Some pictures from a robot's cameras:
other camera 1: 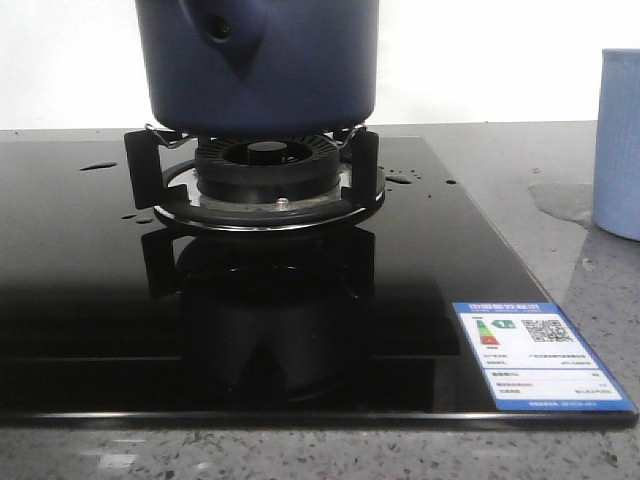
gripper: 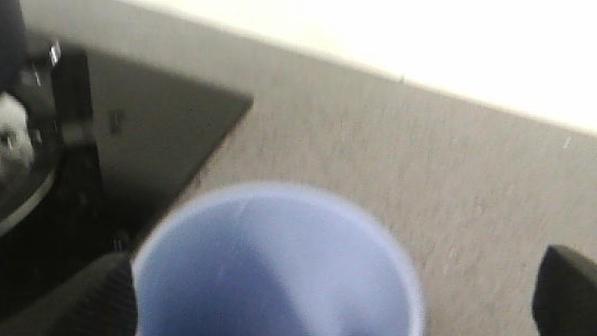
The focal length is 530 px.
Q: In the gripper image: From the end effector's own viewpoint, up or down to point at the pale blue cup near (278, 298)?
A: Down.
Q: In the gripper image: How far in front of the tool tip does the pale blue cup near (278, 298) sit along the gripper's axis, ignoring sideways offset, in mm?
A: 78 mm.
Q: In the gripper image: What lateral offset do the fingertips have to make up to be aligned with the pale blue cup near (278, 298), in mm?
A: 24 mm to the left.
